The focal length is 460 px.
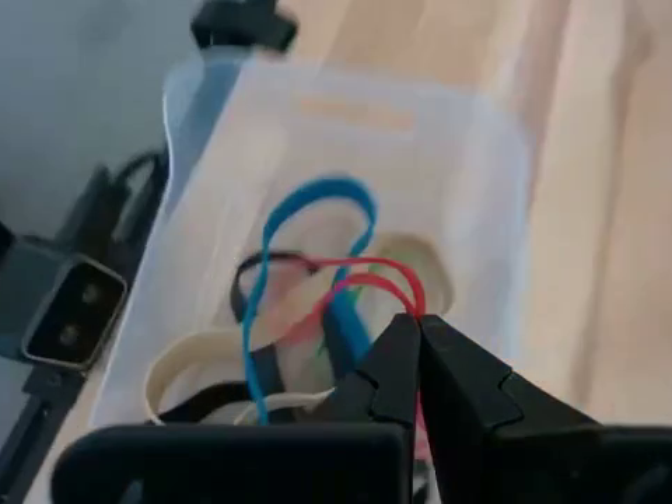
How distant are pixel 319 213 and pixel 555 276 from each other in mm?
131

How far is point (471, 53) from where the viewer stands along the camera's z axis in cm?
28.0

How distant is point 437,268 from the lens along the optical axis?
9.21 inches

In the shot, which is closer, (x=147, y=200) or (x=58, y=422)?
(x=58, y=422)

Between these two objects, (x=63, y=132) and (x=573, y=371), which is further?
(x=63, y=132)

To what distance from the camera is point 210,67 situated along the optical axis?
27.3cm

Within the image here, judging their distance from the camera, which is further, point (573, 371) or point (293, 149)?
point (293, 149)

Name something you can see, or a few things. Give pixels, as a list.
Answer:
- red rubber band [366, 289]

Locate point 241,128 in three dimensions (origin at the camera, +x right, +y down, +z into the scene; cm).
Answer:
(-5.3, -7.0, 26.0)

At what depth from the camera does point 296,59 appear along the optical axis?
276mm

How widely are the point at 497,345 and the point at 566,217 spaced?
85 millimetres

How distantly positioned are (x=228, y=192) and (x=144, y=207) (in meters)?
0.044

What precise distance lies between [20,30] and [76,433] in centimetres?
127.7

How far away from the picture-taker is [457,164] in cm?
25.5

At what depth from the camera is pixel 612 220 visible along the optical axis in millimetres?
244

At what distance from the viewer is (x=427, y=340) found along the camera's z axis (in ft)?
0.286

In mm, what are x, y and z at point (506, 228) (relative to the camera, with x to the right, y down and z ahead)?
(94, -13, 242)

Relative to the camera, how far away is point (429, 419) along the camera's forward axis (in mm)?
88
